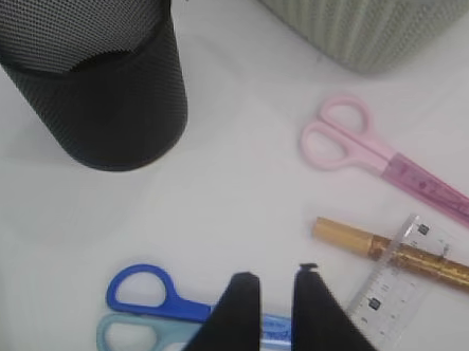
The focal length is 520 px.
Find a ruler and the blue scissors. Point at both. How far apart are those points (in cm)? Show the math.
Ruler: pixel (386, 301), depth ≈ 27.5 cm
Blue scissors: pixel (184, 316), depth ≈ 26.1 cm
Difference in the image plane ≈ 10.4 cm
Depth difference = 27.5 − 26.1 = 1.4 cm
Straight-line distance = √(difference in the image plane² + depth difference²) = √(10.4² + 1.4²) = 10.5 cm
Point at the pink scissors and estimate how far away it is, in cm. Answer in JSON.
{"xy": [367, 152], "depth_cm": 30.5}
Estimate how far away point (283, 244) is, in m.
0.284
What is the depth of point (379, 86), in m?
0.323
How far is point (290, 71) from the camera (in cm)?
32.4
